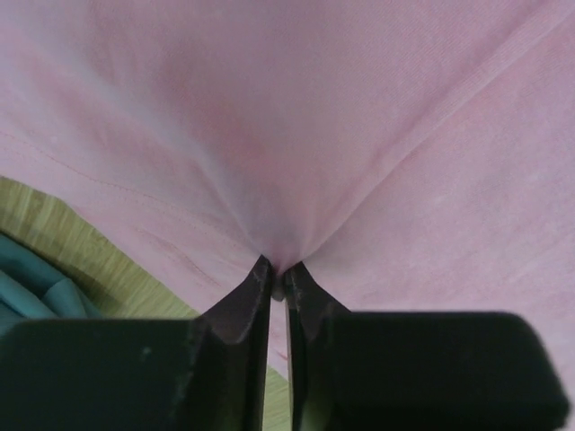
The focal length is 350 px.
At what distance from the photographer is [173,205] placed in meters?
0.147

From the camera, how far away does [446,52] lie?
9.5cm

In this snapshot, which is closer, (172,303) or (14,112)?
(14,112)

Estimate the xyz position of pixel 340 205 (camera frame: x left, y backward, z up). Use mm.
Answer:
(-19, -129, 4)

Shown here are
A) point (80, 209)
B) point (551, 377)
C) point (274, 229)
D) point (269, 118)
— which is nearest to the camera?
point (551, 377)

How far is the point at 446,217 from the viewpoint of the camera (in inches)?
4.85

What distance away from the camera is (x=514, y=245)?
4.82 inches

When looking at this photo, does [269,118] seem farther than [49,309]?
No

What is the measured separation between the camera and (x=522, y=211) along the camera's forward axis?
0.115 meters

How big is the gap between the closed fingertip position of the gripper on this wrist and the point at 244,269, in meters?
0.022

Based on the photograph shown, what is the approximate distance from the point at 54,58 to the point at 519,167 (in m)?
0.157

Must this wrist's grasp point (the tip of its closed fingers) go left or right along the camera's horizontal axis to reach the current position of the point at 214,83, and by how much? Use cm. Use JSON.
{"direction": "left", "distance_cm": 2.1}

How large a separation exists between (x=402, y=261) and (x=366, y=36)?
0.083m

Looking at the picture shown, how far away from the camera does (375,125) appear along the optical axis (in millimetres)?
111

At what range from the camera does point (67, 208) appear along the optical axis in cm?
17.1

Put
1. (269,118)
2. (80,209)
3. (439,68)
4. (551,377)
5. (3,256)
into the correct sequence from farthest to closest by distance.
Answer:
(3,256) → (80,209) → (269,118) → (439,68) → (551,377)

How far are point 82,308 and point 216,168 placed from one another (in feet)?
0.394

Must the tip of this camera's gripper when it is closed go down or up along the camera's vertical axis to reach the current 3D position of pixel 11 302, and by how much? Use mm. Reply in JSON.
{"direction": "down", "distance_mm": 24}

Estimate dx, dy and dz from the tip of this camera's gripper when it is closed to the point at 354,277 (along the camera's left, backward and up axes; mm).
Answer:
(-31, -1, -7)

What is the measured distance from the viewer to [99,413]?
0.029m

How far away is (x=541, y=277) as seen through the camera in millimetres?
127

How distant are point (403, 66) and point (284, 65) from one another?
35 millimetres

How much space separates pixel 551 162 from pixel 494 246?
0.034 meters

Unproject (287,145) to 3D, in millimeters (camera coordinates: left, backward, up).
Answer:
(0, -122, 25)

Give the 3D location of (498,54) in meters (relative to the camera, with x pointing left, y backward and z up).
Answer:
(-0.055, -0.092, 0.043)

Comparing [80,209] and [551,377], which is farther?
[80,209]

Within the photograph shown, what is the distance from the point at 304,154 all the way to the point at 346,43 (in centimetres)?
3.7
